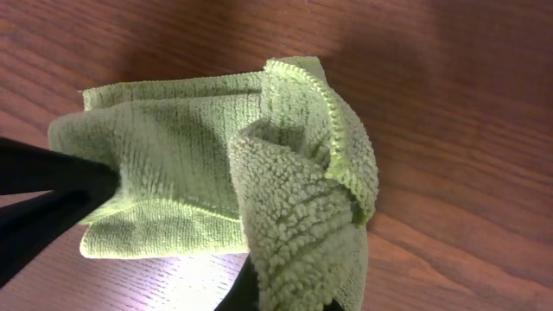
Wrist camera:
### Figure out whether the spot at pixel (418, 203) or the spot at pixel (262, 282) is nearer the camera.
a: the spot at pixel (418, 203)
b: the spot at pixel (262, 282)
b: the spot at pixel (262, 282)

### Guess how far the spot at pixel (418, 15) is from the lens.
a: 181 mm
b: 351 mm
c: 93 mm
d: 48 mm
a: 181 mm

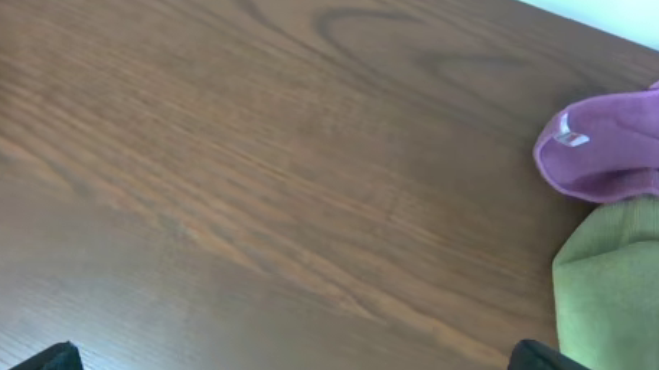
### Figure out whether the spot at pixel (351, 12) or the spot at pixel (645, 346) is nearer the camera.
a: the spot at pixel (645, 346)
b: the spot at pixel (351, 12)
a: the spot at pixel (645, 346)

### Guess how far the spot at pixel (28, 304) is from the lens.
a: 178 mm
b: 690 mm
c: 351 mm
c: 351 mm

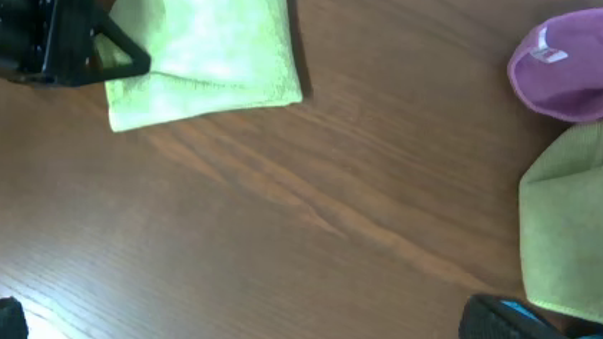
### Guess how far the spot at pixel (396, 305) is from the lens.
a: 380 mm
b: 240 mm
a: 380 mm

